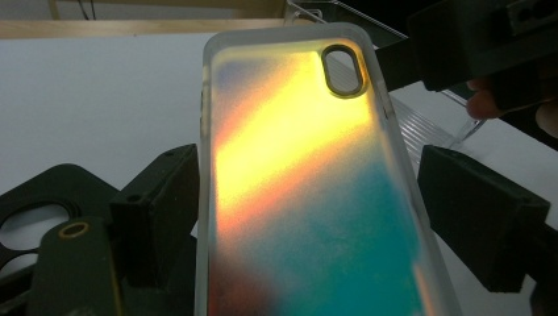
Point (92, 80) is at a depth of 10.5 inches.
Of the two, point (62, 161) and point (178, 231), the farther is point (62, 161).
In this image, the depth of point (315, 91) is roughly 3.9 inches.
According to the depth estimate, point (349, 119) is 3.7 inches from the camera.
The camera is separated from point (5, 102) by 8.7 inches.
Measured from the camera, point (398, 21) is 16.0 inches away.
